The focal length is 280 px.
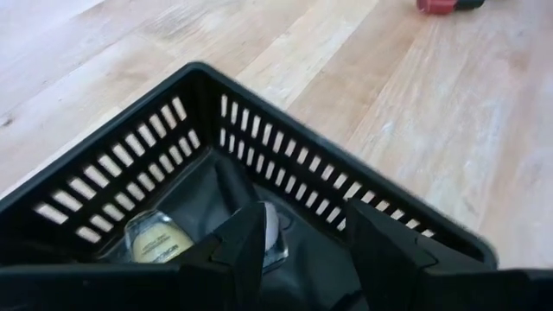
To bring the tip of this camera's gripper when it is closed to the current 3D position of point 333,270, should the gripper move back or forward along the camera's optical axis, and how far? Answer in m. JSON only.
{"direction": "forward", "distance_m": 0.033}

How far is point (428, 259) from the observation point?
0.201 feet

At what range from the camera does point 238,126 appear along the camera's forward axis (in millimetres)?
142

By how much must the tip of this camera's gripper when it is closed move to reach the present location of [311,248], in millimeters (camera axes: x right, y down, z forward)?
(7, 28, 38)

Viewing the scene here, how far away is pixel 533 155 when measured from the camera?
192 millimetres

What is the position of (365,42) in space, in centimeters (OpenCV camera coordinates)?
(7.3, -9.8, 23.6)

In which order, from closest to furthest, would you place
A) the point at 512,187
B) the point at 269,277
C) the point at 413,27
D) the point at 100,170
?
the point at 100,170 < the point at 269,277 < the point at 512,187 < the point at 413,27

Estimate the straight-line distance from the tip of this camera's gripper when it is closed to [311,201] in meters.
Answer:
0.04

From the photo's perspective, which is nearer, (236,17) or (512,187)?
(512,187)

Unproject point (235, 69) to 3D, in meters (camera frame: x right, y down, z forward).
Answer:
(-0.032, -0.066, 0.207)

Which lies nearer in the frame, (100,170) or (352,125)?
(100,170)

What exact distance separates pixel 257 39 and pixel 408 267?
8.19 inches

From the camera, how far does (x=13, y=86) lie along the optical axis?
18.1 centimetres

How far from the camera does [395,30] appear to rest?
248 millimetres

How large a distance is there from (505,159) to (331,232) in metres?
0.14

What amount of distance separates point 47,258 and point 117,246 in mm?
32

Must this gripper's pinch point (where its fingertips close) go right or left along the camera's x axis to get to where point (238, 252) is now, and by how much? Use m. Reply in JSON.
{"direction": "left", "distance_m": 0.019}

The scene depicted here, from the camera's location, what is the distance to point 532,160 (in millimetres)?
190

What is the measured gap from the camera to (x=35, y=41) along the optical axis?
0.20m

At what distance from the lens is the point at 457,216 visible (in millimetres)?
165

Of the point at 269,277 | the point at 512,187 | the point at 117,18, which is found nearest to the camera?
the point at 269,277

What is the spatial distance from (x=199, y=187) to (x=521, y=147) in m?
0.22

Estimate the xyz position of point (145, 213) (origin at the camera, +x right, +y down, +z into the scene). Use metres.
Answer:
(-0.069, 0.029, 0.144)

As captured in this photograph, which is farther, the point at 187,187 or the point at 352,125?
the point at 352,125

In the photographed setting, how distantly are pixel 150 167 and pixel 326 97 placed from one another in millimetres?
125

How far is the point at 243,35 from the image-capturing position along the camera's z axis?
0.744 ft

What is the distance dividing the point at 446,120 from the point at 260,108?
0.493 feet
